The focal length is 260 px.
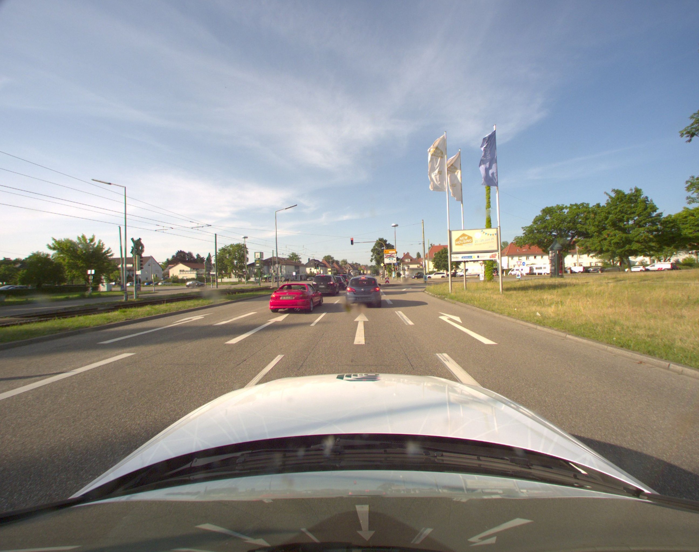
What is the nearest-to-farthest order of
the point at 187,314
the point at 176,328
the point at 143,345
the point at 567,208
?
1. the point at 143,345
2. the point at 176,328
3. the point at 187,314
4. the point at 567,208

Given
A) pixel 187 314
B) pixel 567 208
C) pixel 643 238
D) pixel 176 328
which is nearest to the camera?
pixel 176 328

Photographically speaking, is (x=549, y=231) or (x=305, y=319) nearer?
(x=305, y=319)

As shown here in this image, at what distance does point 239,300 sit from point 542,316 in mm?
15167

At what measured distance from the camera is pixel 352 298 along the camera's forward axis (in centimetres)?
1203

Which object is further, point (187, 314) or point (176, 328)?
point (187, 314)

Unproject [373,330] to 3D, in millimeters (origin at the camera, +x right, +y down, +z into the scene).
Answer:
(520, 1529, 7245)

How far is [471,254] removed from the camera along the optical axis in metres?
17.7

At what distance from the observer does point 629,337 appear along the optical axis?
218 inches

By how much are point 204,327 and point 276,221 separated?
847 inches

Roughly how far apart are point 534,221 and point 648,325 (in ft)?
196

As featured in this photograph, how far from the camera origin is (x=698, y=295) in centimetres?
1207

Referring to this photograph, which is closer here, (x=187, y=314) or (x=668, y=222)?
(x=187, y=314)

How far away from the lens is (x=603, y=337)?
18.6 ft

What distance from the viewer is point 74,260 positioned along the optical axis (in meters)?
46.3

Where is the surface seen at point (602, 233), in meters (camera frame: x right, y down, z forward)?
(35.97, -5.82, 37.99)

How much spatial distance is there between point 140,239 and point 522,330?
24.8 meters

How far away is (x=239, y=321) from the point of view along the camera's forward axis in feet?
29.6

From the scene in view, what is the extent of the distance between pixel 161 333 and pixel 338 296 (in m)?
12.9

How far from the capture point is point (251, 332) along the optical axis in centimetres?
707

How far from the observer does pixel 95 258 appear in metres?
47.1

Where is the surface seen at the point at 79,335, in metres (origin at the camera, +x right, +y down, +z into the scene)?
(-7.37, 1.61, 7.01)

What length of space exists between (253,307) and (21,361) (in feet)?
26.4
